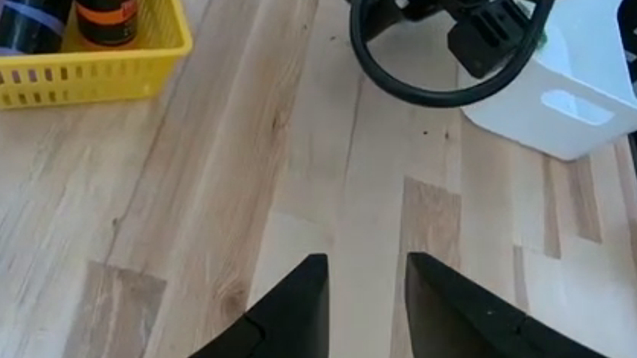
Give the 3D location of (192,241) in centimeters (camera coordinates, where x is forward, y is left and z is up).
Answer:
(27.6, 7.0, -3.5)

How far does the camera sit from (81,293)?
24.4 cm

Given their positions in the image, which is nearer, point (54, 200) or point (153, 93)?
point (54, 200)

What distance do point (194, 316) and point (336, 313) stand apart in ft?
0.262

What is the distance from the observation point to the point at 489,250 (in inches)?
13.52

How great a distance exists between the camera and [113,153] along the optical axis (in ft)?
0.932

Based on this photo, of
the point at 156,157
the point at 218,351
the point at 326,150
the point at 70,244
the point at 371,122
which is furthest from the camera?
the point at 371,122

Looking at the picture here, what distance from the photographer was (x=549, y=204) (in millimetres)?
384

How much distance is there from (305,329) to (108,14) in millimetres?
260

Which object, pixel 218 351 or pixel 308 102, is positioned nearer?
pixel 218 351

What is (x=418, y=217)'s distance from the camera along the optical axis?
1.102ft

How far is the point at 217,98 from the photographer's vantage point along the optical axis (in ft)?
1.070

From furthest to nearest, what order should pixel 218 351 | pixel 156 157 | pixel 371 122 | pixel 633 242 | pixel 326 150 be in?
pixel 633 242, pixel 371 122, pixel 326 150, pixel 156 157, pixel 218 351

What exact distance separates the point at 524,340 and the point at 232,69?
305mm

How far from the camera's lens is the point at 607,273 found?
0.371 meters

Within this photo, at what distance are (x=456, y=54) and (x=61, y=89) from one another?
0.726 ft

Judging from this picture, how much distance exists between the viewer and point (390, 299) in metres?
0.300

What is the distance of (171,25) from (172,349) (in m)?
0.176

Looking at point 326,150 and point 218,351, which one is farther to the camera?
point 326,150

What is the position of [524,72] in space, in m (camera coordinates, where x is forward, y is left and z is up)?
(0.336, -0.142, 0.073)

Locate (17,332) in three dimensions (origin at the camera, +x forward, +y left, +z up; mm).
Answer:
(227, 139, -71)

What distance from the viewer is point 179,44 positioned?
27.3 centimetres

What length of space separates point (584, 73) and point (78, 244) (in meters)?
0.443
